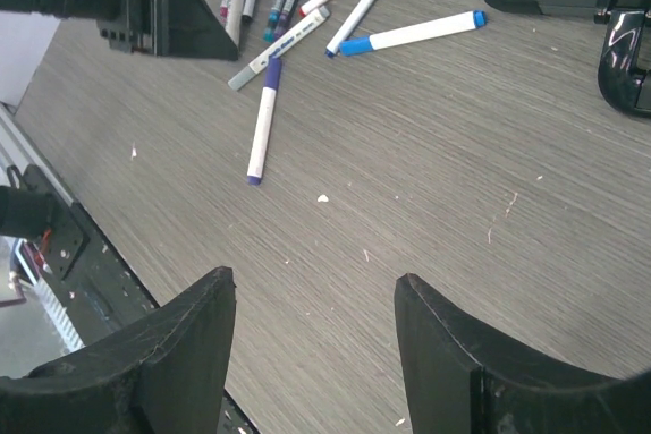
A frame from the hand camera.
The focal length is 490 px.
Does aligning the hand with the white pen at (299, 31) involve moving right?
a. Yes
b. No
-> b. No
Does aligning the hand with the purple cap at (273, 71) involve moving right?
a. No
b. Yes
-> a. No
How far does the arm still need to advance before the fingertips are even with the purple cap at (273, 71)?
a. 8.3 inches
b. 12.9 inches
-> b. 12.9 inches
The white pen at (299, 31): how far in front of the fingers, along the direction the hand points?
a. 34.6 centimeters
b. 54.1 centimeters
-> a. 34.6 centimeters
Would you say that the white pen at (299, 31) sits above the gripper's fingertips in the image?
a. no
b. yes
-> b. yes
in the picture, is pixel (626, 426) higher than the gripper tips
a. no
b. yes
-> a. no
